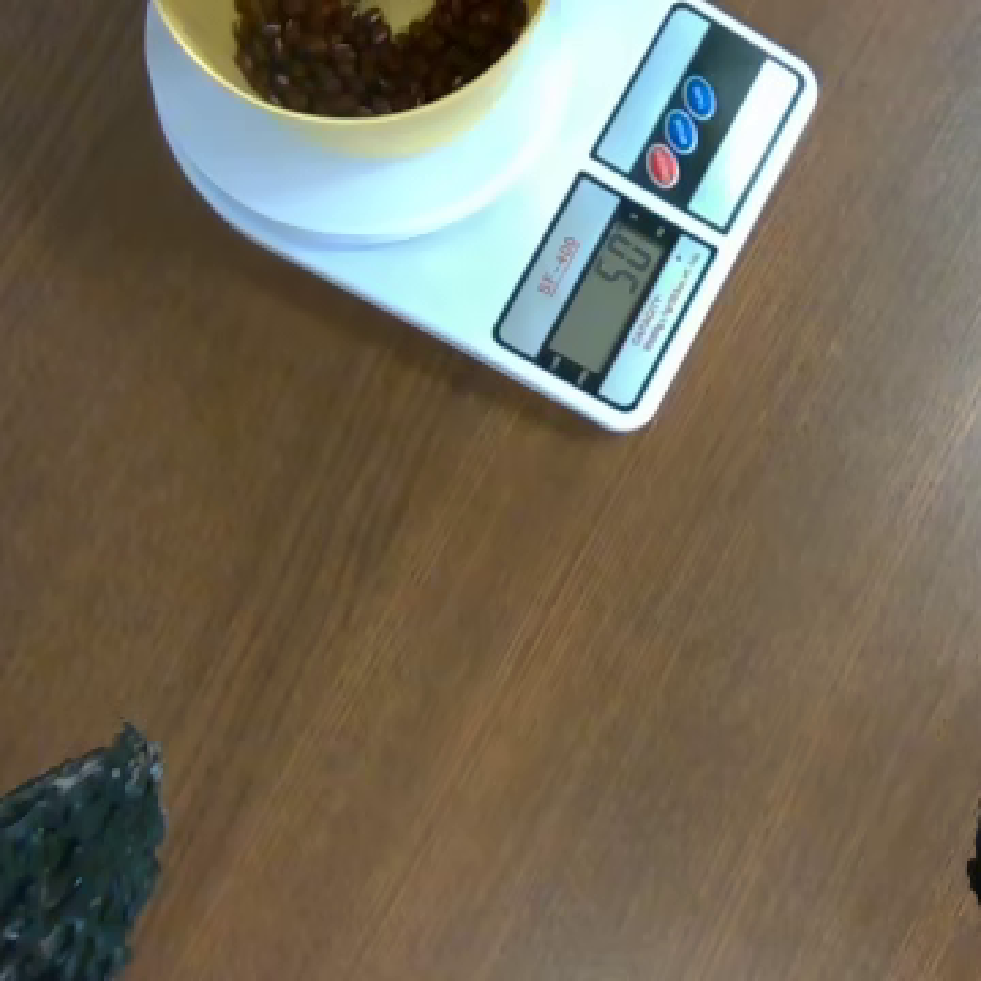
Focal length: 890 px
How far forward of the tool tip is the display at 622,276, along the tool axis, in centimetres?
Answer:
23.9 centimetres
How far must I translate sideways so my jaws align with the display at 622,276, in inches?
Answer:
right by 0.5 inches
